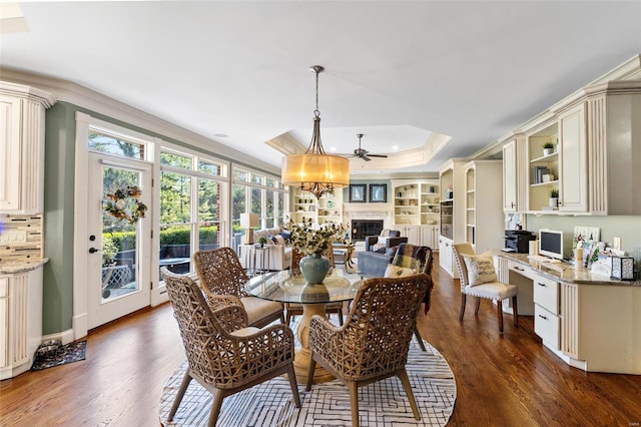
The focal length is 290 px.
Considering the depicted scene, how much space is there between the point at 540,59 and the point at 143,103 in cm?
402

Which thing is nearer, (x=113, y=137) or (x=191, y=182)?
(x=113, y=137)

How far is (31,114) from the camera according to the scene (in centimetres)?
263

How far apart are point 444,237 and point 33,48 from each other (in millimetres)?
7173

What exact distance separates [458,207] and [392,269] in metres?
3.96

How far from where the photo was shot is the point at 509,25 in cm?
192

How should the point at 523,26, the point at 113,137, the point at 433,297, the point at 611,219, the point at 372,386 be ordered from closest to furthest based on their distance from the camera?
the point at 523,26 < the point at 372,386 < the point at 611,219 < the point at 113,137 < the point at 433,297

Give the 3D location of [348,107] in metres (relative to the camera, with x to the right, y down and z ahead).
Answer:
(0.33, -1.28, 3.53)

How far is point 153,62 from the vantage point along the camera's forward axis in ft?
8.11

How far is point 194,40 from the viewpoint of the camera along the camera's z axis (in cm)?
214

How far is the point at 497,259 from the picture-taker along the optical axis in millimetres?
4039

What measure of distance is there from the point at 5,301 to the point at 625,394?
4.87 m

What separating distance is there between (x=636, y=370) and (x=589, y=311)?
590 mm

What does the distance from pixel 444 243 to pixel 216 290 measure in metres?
5.50

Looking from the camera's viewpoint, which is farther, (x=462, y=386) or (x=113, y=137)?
(x=113, y=137)

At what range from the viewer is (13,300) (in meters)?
2.38

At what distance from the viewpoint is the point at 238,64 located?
249 cm

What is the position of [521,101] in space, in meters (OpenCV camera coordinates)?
(2.24, -1.24, 3.24)

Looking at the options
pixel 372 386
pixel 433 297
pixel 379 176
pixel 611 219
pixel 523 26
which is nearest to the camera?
pixel 523 26

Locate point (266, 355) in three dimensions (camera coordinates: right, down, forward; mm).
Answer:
(-344, 911, 1867)

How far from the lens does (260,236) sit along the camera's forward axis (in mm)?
6617

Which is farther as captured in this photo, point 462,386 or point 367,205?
point 367,205

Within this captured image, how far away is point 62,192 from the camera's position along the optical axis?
2.90 m
